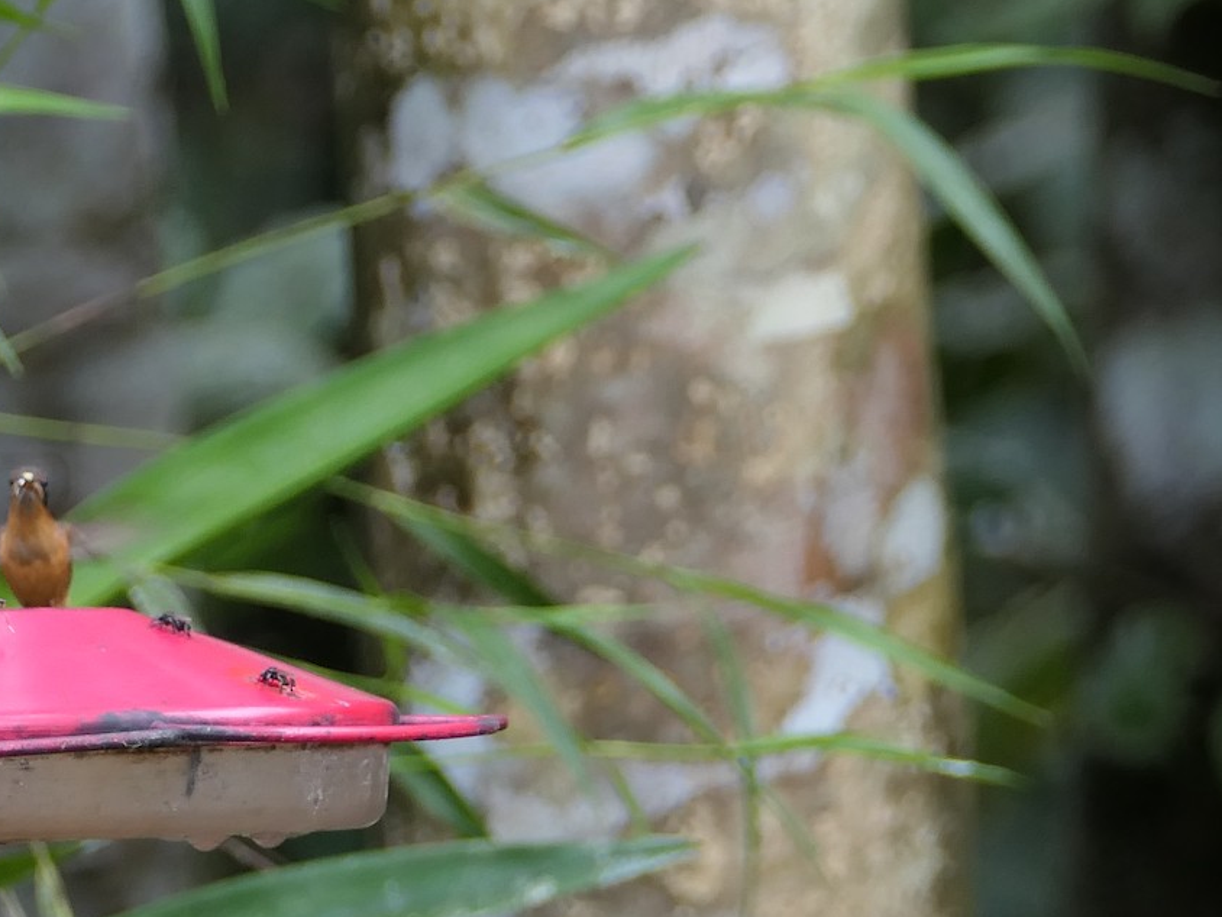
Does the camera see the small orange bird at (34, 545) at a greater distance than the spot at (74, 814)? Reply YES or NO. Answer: YES
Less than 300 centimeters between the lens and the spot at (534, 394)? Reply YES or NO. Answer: YES
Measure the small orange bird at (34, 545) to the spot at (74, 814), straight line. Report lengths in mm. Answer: 136 millimeters
